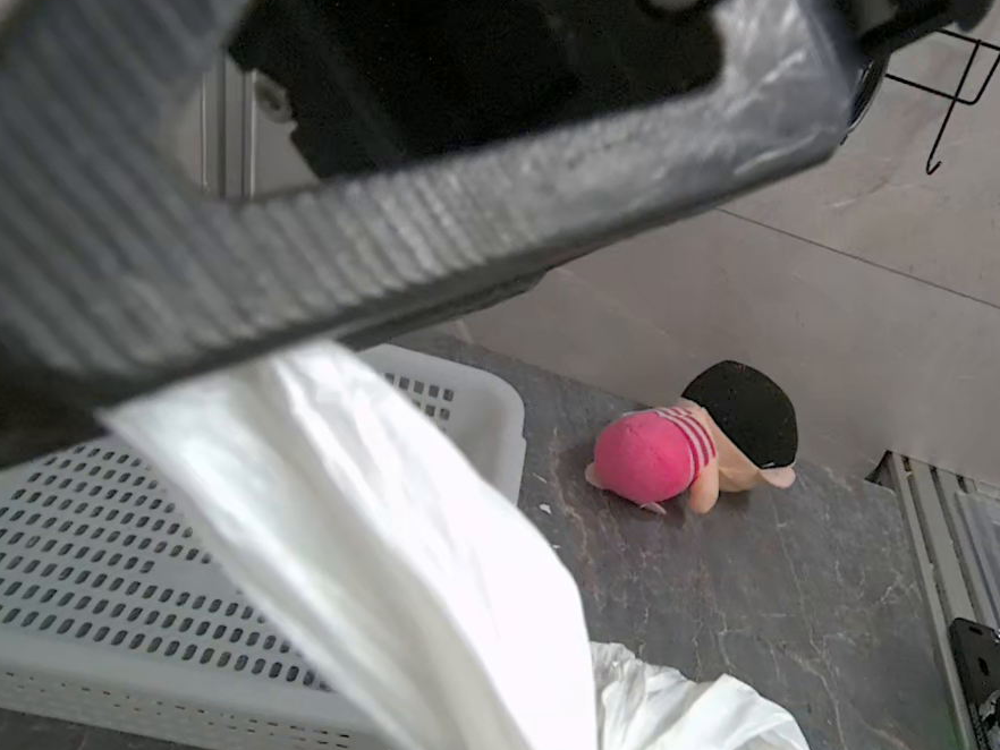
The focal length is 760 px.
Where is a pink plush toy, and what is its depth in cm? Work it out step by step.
Location: (717, 443)
Endpoints: (586, 476), (794, 412)
Size in the image = sqrt((794 - 586)**2 + (476 - 412)**2) = 218 px
Real size ~ 18.5 cm
Distance = focal length * real size / size in the image = 760 * 18.5 / 218 = 64.5 cm
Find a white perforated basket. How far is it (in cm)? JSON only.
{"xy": [28, 590], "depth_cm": 43.4}
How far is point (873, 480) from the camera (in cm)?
82.4
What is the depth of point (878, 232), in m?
0.71
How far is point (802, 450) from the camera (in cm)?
82.5
